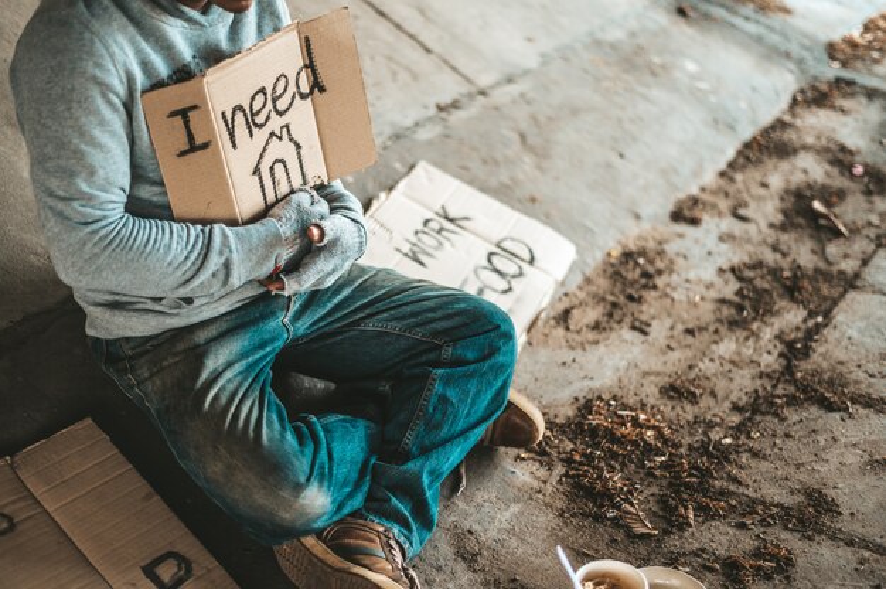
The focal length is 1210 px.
How far off is the blue jeans at (333, 449) from whoever took this picture? I need it in feet. No need to be exact.
=> 6 ft from the camera.
how far between the brown shoe at (515, 424) and pixel (186, 156)
I need it in feet. No need to be exact.
=> ~2 ft
Which is at less depth: pixel (105, 163) or the brown shoe at (515, 424)?
=> The nearer one is pixel (105, 163).
Less than 10 ft from the camera: is that where pixel (286, 155) is? Write 1 for yes and 0 for no.
=> 1
What's the z-distance of pixel (265, 279) from the camera? I need it in feet. No need to be exact.
=> That's 6 ft.
Please report the distance between the lens and pixel (186, 156). I need it in feet. No need to be exact.
=> Around 5 ft.
